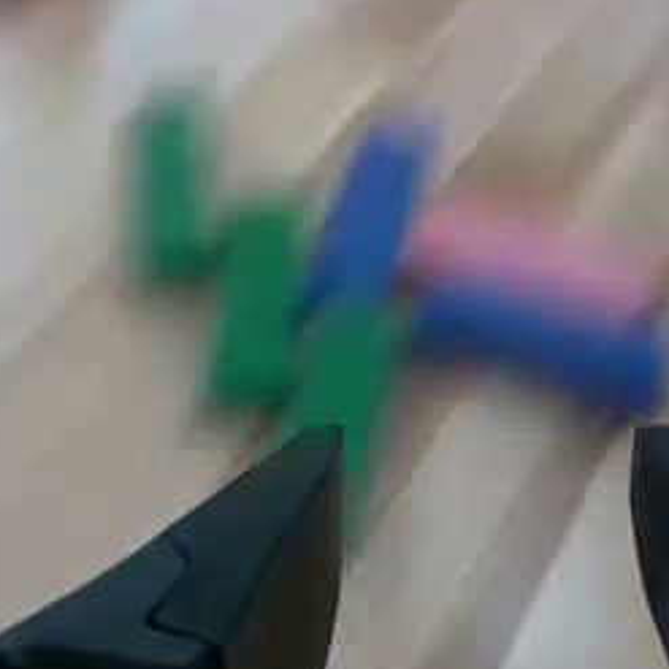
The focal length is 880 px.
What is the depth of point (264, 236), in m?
0.263
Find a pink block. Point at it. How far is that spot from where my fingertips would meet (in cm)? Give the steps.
Where the fingertips would meet: pixel (499, 469), depth ≈ 11.0 cm
Pink block: pixel (475, 242), depth ≈ 27.1 cm
Forward = object depth - fingertip depth = 27.1 - 11.0 = 16.1 cm
Right of the fingertips ≈ 0.8 cm
Down from the fingertips ≈ -4.2 cm
Total distance = sqrt(forward^2 + right^2 + down^2) = sqrt(16.1^2 + 0.8^2 + (-4.2)^2) = 16.7 cm
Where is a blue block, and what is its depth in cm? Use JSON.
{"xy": [608, 364], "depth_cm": 25.1}
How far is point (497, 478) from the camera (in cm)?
24.2
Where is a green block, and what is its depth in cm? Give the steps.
Location: (253, 375)
Edges: (221, 301), (297, 305)
Size in pixels = sqrt((297 - 221)^2 + (305 - 301)^2) = 76 px
Real size ≈ 2.1 cm
Depth = focal length * real size / size in pixels = 880 * 2.1 / 76 = 24.3 cm
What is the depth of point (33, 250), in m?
0.267
